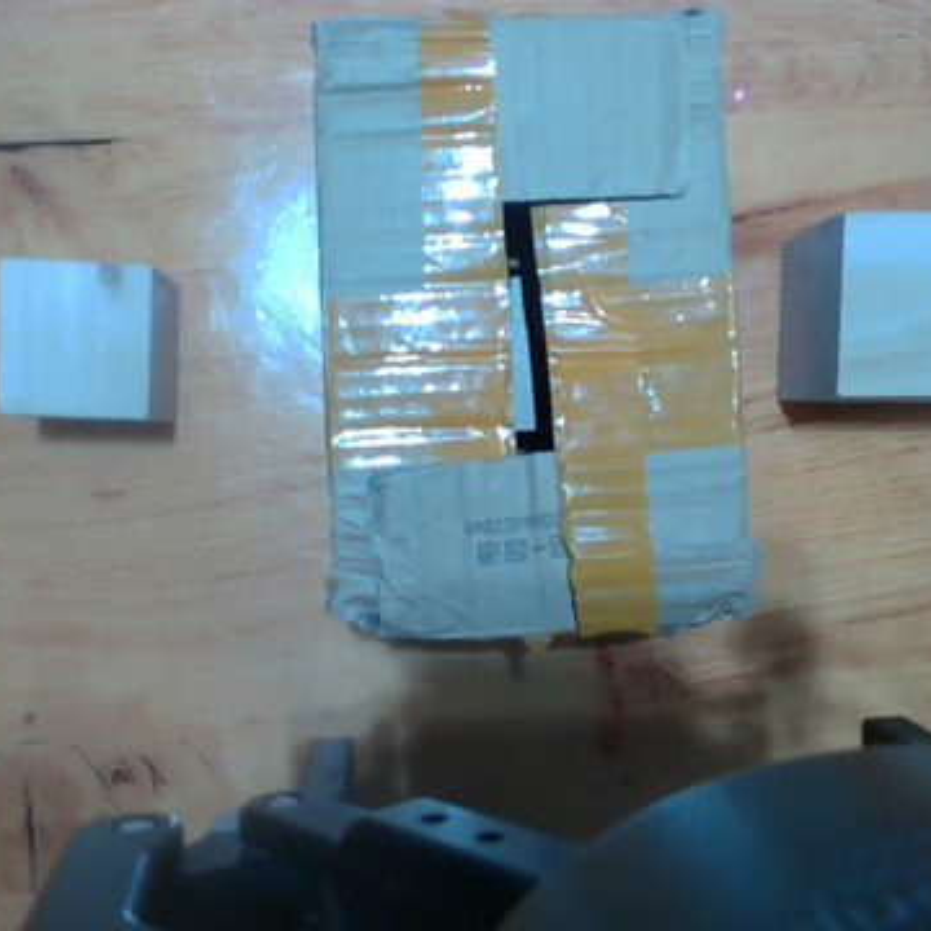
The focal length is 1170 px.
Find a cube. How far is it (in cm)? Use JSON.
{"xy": [906, 283], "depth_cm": 36.7}
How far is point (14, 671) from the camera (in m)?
0.429
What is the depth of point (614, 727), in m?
0.430
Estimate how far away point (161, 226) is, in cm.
42.5
